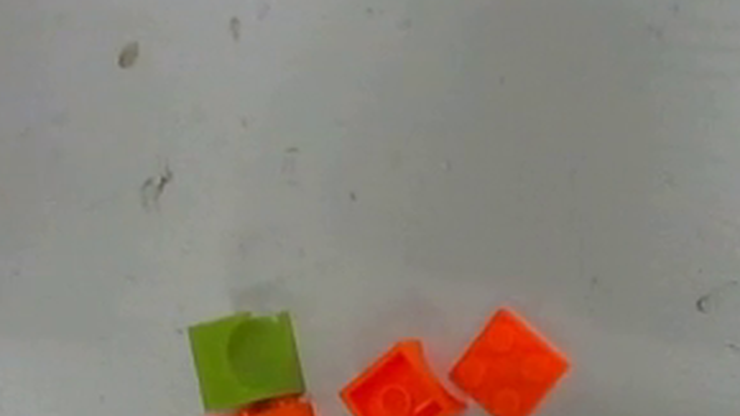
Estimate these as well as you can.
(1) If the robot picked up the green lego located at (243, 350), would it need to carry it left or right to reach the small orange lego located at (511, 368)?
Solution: Right.
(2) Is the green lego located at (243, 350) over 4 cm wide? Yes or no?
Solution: No.
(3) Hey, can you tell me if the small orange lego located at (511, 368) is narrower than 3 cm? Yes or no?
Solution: Yes.
